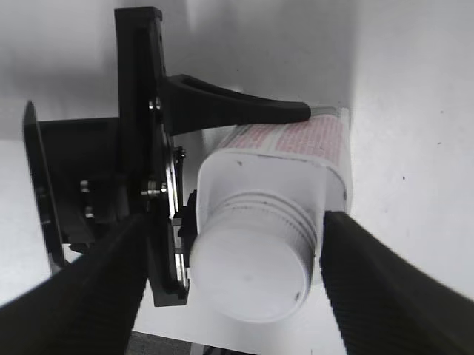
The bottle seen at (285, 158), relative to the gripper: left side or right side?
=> Easy: right.
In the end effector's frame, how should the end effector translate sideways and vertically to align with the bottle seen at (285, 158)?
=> Shift 18 mm right and 24 mm up.
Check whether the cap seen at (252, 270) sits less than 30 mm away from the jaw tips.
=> Yes
